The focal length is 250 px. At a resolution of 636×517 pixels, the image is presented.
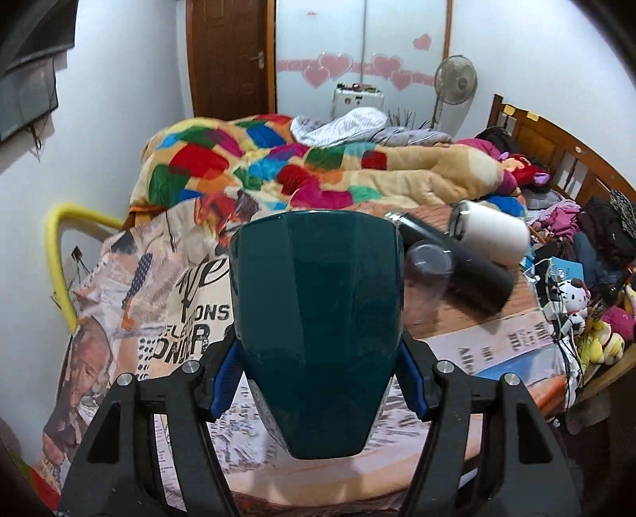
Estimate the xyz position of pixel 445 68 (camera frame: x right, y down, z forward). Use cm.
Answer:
(87.9, -130.8, 114.8)

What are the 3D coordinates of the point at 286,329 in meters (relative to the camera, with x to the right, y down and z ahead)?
(-0.010, 0.022, 0.073)

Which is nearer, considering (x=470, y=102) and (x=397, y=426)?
(x=397, y=426)

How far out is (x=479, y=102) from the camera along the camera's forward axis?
131.0 centimetres

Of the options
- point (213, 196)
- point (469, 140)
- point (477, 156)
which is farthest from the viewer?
point (469, 140)

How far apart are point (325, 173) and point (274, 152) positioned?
220 millimetres

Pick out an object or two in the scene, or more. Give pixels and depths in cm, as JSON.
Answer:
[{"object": "dark teal cup", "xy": [318, 318], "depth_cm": 7.2}]

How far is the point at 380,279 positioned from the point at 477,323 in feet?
0.960

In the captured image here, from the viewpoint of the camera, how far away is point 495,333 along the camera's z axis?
10.35 inches

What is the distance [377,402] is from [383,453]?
7.08 inches

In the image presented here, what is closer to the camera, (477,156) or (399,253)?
(399,253)

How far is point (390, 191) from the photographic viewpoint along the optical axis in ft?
2.123

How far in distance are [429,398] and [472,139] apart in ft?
5.340

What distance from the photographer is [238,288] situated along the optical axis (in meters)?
0.080

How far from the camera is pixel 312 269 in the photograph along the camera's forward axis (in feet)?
0.237

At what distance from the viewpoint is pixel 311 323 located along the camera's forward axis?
72 millimetres

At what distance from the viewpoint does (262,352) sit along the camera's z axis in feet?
0.243

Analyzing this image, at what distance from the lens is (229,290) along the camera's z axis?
1.037 ft
